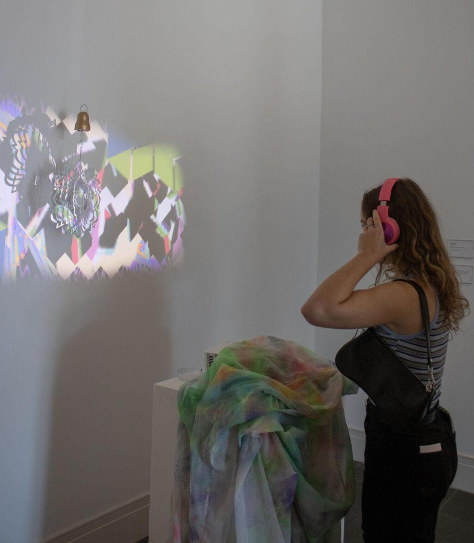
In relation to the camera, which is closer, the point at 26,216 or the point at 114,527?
the point at 26,216

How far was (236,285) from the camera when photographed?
3234mm

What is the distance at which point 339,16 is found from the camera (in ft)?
12.3

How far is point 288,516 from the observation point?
159 cm

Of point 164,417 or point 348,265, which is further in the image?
point 164,417

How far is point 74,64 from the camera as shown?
2264mm

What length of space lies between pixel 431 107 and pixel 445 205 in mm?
629

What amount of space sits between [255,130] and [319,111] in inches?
30.9

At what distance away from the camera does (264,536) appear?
5.07ft

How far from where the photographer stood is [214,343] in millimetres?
3102

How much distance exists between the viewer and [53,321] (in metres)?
2.24

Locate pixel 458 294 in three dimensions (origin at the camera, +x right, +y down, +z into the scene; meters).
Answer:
(0.64, 0.07, 1.54)

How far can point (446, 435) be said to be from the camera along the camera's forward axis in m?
1.51

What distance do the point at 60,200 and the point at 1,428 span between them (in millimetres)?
930

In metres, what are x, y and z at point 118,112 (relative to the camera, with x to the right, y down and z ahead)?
(-0.54, -0.73, 2.46)

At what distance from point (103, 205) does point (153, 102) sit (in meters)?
0.61

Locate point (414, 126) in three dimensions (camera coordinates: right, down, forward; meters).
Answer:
(1.13, -0.92, 3.43)

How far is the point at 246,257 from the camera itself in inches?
130

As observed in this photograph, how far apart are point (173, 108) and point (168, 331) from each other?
1144 mm

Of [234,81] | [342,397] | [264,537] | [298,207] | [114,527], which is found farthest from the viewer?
[298,207]

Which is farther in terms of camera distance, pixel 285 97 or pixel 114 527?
pixel 285 97

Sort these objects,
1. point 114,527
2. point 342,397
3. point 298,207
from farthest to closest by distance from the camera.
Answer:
point 298,207, point 114,527, point 342,397

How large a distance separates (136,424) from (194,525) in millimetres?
1073
